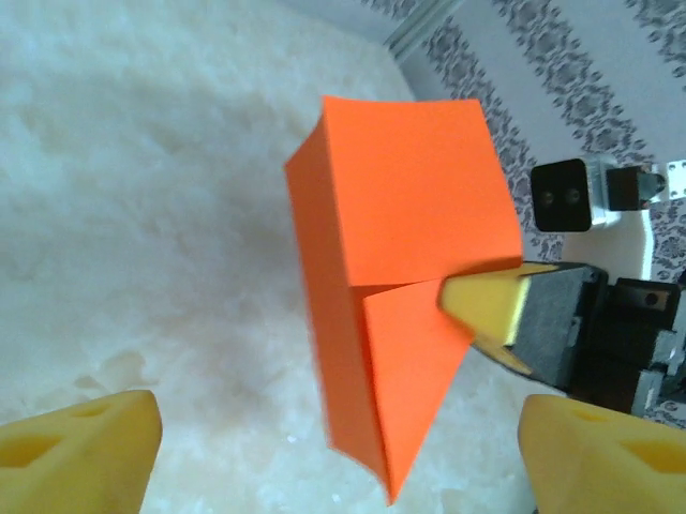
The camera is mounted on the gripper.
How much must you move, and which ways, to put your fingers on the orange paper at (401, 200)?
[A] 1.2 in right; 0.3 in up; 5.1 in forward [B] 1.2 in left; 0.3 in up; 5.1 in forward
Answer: A
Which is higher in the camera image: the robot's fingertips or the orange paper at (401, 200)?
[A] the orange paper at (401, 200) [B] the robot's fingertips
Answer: A
